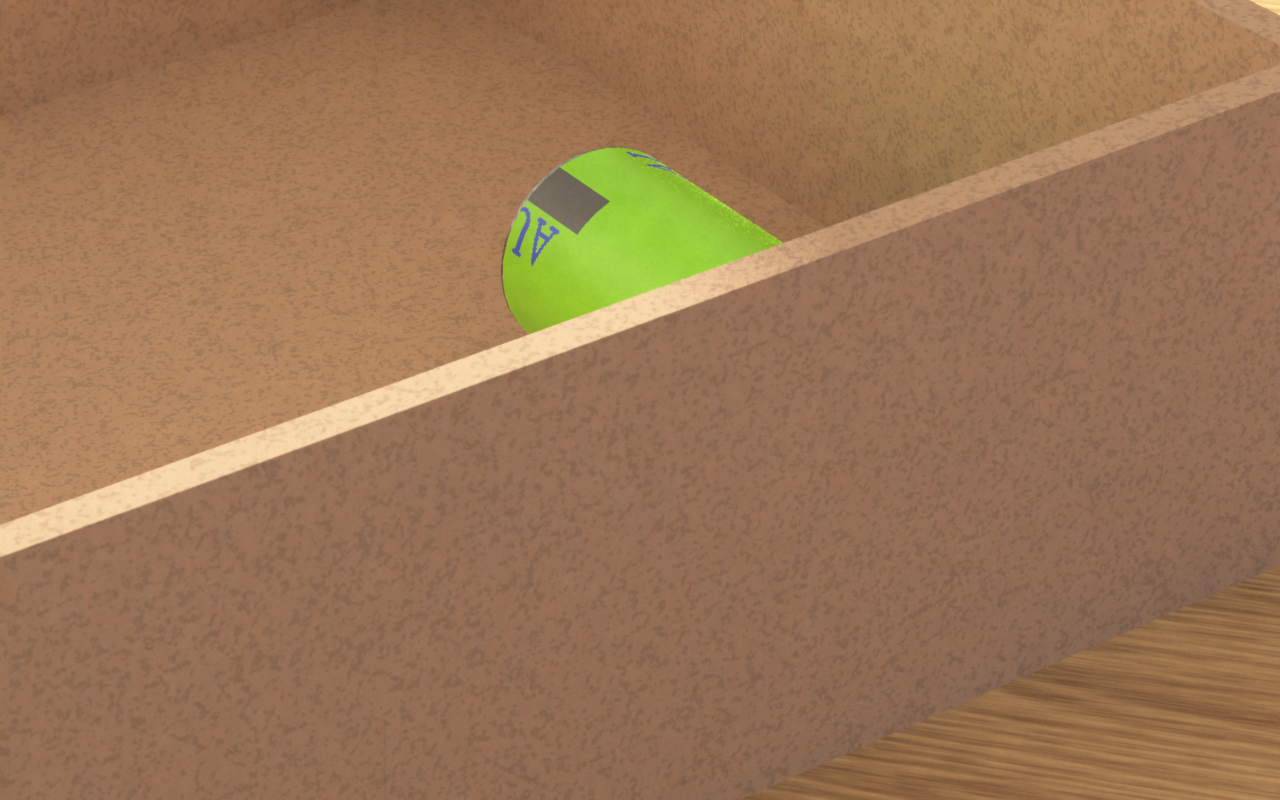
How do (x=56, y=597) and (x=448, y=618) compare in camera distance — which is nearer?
(x=56, y=597)

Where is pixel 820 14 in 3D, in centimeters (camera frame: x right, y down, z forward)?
(4.6, -9.8, 99.5)

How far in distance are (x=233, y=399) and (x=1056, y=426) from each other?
23.5 centimetres

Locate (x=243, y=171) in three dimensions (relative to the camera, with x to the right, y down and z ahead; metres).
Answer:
(-0.108, -0.062, 1.072)

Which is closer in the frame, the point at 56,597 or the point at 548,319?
the point at 56,597

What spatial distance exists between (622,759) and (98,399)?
230 mm

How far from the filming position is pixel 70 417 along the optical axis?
3.157 feet

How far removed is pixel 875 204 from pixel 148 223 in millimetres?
197

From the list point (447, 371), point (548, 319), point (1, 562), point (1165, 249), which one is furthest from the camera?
point (548, 319)

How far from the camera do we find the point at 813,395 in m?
0.782

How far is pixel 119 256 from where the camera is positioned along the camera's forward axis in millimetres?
1033

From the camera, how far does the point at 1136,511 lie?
2.786 feet

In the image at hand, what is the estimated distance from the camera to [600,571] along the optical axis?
0.770 m

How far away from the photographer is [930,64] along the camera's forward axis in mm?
959

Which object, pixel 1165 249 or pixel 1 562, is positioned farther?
pixel 1165 249

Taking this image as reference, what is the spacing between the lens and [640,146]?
107.2cm

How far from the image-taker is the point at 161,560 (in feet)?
2.327

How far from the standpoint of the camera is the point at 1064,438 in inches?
32.57

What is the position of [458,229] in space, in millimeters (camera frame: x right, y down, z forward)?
(-48, -45, 1036)

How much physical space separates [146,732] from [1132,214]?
23.4cm

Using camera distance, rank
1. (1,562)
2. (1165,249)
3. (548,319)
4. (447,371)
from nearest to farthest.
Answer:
(1,562), (447,371), (1165,249), (548,319)

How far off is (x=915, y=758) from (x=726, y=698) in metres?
0.049

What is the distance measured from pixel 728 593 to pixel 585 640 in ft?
0.112
